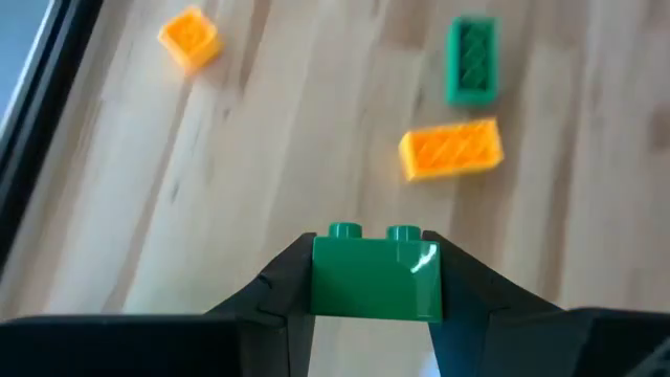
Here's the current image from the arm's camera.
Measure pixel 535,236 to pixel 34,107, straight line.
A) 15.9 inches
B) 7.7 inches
A
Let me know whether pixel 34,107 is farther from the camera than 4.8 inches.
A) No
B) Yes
B
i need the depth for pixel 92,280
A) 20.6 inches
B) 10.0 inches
B
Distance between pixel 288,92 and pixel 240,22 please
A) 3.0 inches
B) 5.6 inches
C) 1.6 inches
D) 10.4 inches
A
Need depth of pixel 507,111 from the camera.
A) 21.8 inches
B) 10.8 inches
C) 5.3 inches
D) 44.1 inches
B
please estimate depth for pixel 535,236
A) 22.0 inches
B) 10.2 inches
B
